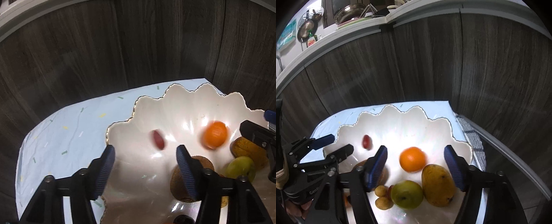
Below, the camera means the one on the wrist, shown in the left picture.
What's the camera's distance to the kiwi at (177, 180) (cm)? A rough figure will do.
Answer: 12 centimeters.
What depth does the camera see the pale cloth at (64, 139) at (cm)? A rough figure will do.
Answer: 23 centimeters.
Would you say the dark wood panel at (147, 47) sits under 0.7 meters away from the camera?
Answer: Yes.
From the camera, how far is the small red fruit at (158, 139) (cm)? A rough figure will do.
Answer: 20 centimeters.
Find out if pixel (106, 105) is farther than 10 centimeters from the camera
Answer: Yes.
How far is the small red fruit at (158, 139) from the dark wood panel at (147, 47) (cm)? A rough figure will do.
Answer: 35 centimeters.
